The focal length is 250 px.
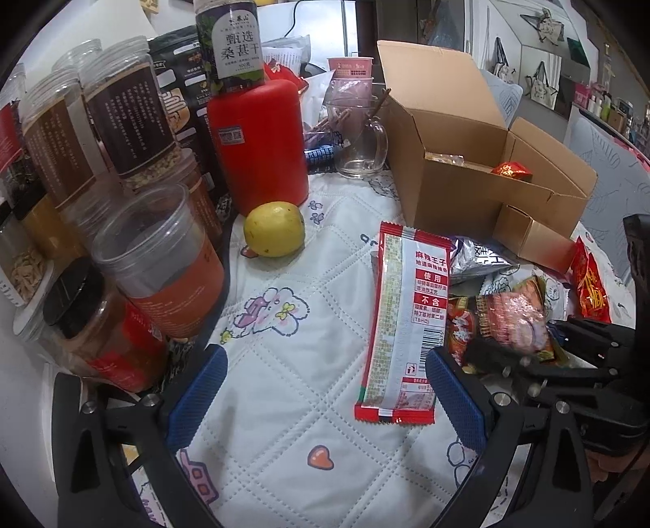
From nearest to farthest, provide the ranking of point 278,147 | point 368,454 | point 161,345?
point 368,454, point 161,345, point 278,147

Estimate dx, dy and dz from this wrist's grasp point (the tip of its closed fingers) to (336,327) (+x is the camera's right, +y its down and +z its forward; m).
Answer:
(0.009, 0.001, 0.039)

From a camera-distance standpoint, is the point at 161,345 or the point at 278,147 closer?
the point at 161,345

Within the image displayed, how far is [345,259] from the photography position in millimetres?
215

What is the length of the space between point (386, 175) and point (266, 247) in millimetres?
206

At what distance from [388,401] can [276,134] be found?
24.6cm

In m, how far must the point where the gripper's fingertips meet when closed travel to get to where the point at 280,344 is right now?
0.037

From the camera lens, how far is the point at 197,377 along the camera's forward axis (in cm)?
7.9

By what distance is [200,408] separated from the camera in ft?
0.248

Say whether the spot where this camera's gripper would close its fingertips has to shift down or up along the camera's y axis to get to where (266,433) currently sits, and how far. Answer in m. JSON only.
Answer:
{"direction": "down", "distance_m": 0.054}

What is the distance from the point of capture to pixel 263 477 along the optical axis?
0.096 m

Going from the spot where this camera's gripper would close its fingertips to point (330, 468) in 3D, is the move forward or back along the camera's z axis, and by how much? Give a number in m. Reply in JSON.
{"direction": "back", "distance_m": 0.024}

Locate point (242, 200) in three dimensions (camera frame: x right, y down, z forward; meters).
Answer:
(-0.093, -0.086, 0.266)

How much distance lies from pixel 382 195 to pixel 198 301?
0.232 metres

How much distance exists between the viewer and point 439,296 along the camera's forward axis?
0.159m

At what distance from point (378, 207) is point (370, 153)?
10.2 cm

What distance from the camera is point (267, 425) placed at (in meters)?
0.120

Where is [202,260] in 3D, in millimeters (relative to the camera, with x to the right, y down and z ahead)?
(-83, -10, 157)

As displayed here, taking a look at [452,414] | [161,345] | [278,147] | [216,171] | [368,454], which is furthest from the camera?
[216,171]

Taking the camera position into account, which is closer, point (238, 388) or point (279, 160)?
point (238, 388)

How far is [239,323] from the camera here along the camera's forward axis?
7.53 inches

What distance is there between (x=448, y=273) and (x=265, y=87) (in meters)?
0.226

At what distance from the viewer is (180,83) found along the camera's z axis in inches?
7.88

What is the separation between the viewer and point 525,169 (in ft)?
0.894

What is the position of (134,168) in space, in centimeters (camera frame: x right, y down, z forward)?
(-13.9, -7.8, 13.1)

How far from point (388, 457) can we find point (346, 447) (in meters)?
0.028

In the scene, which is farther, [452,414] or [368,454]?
[368,454]
